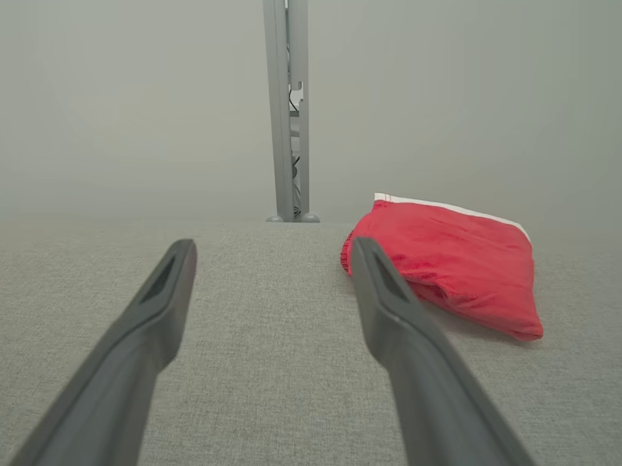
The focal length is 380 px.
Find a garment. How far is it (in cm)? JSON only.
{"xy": [456, 256], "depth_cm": 29.6}
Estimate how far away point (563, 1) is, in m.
0.570
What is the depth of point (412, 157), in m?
0.717
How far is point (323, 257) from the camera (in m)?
0.392
